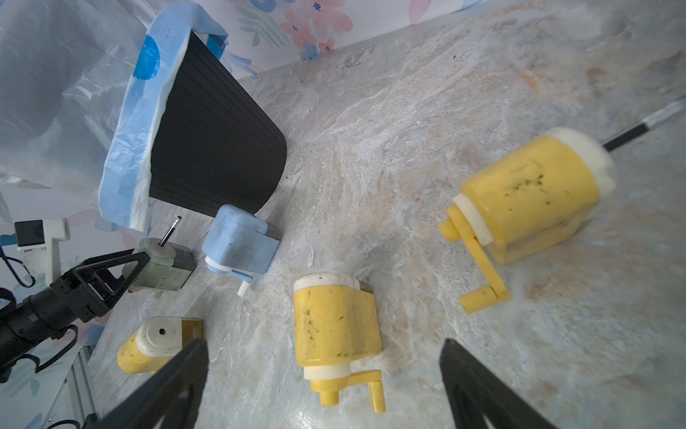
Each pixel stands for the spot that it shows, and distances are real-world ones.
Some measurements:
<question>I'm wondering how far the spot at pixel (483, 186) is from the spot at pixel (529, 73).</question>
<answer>about 176 mm</answer>
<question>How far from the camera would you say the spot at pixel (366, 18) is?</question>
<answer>about 382 mm</answer>
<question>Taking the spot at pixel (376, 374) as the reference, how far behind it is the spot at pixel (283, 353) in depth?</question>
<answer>about 86 mm</answer>
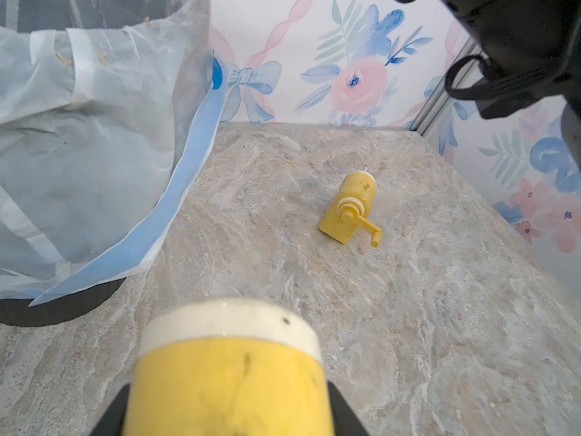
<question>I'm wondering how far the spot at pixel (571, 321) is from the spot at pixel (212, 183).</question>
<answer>about 582 mm</answer>
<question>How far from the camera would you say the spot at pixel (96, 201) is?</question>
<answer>about 190 mm</answer>
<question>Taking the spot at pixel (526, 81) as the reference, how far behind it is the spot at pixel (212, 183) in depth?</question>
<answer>about 361 mm</answer>
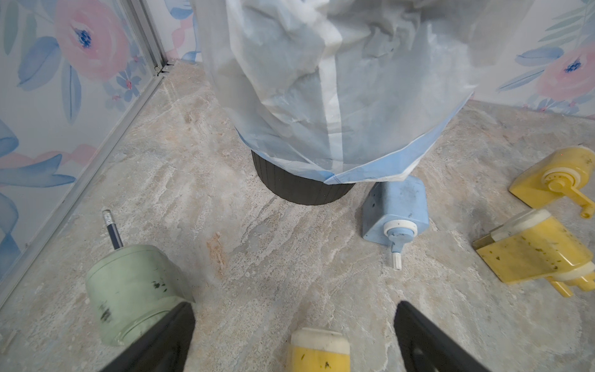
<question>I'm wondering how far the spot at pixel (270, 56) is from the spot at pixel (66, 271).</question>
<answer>about 327 mm</answer>
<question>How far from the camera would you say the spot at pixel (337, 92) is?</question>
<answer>about 145 mm</answer>
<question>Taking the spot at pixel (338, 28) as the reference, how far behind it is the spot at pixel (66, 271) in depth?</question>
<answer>about 135 mm</answer>
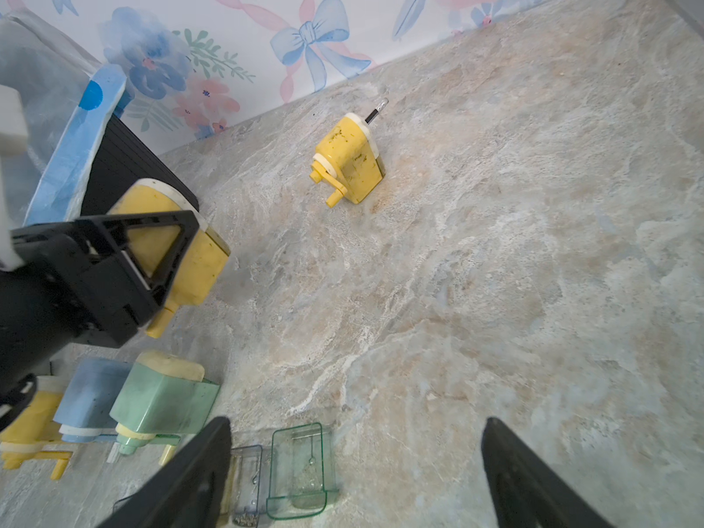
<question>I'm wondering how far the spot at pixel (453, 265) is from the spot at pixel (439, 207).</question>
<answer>about 75 mm</answer>
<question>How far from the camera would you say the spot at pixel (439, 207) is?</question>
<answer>about 349 mm</answer>
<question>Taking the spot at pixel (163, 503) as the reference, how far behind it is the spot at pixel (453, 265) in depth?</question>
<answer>about 245 mm</answer>
